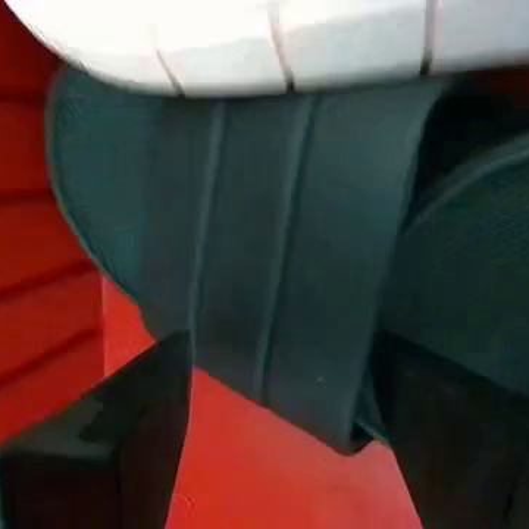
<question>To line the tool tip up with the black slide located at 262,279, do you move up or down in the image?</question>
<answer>up</answer>
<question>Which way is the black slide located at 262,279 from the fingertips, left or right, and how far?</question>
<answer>0.4 cm to the left</answer>
